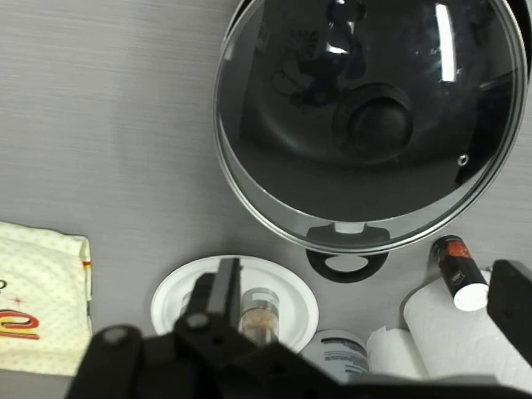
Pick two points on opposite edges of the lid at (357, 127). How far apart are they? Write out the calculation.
True span ≈ 25.1 cm
Edge pixels: (214, 127), (519, 127)
Span in the image = 519 - 214 = 305 px
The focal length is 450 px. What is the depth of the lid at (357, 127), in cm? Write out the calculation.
Depth = focal length · true span / span in the image = 450 · 25.1 / 305 = 37.0 cm
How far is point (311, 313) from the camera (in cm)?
64.5
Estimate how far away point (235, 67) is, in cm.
36.3
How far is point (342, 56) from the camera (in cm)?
35.0
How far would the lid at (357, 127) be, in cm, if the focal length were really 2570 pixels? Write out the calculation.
Depth = focal length · true span / span in the image = 2570 · 25.1 / 305 = 211.5 cm
